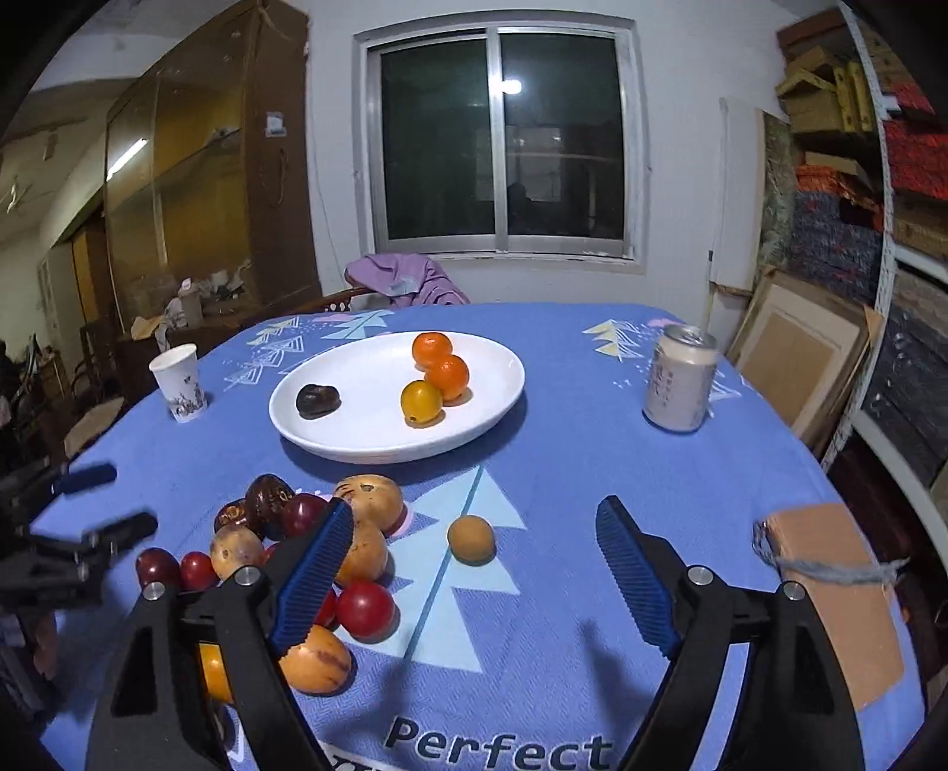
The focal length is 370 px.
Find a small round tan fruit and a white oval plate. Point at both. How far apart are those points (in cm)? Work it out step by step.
Small round tan fruit: pixel (472, 542), depth ~ 20.3 cm
White oval plate: pixel (370, 370), depth ~ 43.6 cm
Difference in the image plane ~ 17.7 cm
Depth difference = 43.6 - 20.3 = 23.3 cm
Distance = sqrt(difference in the image plane**2 + depth difference**2) = sqrt(17.7**2 + 23.3**2) = 29.3 cm
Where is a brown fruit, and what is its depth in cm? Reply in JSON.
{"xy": [373, 496], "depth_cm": 22.1}
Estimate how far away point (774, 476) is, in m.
0.237
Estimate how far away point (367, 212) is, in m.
1.383
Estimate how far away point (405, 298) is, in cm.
116.0
